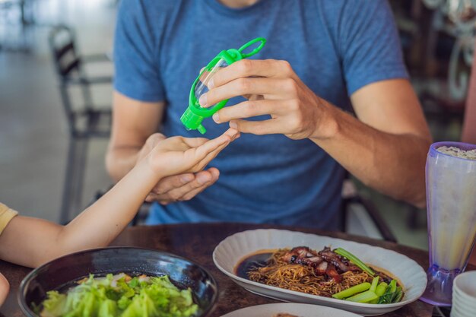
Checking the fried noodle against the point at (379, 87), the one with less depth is the fried noodle.
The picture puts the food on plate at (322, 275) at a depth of one hundred thirteen centimetres.
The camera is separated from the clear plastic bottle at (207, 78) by one hundred seventeen centimetres.
